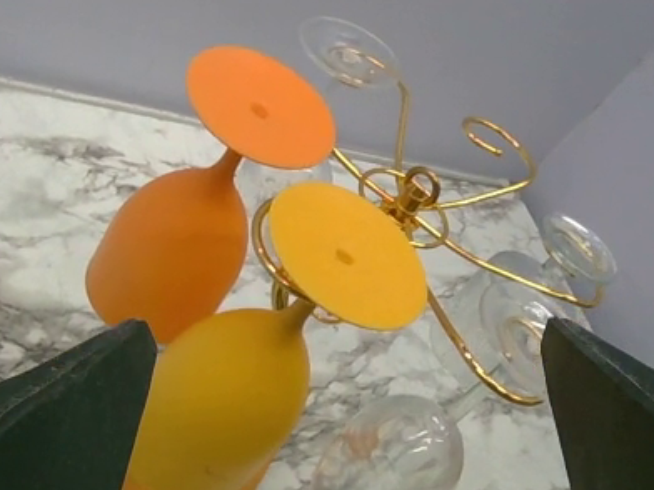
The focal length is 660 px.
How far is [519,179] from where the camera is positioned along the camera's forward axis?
3.727ft

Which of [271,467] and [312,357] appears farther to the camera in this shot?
[312,357]

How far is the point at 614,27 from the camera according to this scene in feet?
2.919

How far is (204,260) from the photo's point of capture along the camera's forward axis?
0.358 meters

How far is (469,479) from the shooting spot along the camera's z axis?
66.9cm

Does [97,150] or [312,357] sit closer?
[312,357]

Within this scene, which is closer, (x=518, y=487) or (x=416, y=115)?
(x=518, y=487)

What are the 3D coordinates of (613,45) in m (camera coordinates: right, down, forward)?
(0.415, -0.289, 0.918)

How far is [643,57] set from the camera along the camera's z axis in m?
0.952

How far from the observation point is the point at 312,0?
73.7cm

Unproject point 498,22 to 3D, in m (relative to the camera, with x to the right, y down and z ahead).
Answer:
(0.220, -0.286, 0.827)

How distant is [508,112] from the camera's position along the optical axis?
98.4 cm

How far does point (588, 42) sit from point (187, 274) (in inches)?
30.15

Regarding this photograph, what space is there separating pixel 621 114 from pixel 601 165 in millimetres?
85

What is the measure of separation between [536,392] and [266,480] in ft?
1.148

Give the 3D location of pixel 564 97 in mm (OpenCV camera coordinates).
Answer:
(369, -229, 988)

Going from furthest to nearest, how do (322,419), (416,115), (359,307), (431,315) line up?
1. (416,115)
2. (431,315)
3. (322,419)
4. (359,307)

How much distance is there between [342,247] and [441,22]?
62.0cm

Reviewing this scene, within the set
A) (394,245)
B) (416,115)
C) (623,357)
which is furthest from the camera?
(416,115)

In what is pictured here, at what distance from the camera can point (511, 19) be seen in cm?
83.0

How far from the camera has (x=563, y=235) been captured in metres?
0.374

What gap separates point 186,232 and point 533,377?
0.188 meters

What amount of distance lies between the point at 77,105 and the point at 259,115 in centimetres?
51.1
